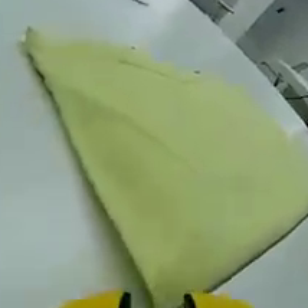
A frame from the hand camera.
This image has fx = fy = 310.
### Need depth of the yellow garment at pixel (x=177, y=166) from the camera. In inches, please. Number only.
8.0

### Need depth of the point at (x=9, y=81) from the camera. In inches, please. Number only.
6.5

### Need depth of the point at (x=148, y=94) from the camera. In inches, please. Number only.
10.0

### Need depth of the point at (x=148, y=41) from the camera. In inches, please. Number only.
14.6

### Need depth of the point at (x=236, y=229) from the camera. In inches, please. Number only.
7.9

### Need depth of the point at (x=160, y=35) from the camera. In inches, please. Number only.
16.7

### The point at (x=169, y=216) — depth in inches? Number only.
6.4

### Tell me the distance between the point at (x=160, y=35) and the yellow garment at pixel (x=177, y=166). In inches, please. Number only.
11.3

